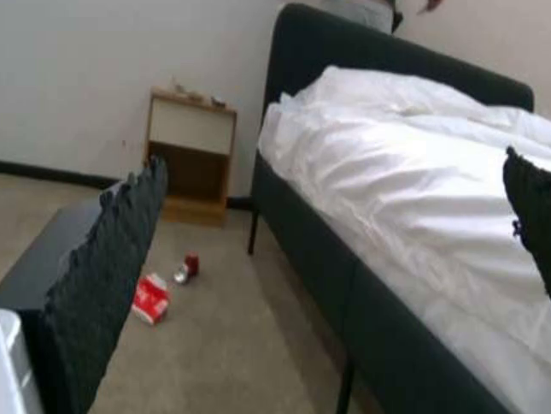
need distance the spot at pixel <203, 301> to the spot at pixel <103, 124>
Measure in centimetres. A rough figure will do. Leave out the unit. 104
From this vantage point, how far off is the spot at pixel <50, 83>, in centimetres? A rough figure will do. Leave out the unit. 197
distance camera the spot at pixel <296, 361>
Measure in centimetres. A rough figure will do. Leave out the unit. 123
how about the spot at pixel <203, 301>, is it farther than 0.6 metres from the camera yes
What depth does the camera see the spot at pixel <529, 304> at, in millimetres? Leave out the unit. 478
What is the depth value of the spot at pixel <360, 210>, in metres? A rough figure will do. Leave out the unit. 0.86
